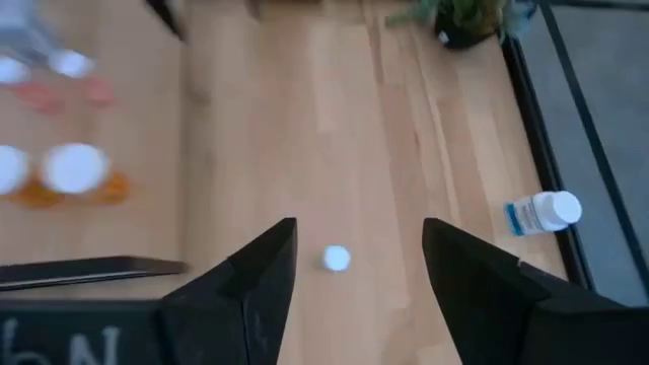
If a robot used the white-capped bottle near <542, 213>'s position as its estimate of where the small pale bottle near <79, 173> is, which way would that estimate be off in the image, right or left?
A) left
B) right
B
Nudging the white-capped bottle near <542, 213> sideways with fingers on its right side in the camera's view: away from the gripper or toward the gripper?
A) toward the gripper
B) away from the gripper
A
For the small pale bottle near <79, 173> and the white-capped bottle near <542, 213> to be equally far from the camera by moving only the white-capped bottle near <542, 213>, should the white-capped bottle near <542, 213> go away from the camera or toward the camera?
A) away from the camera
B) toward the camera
B
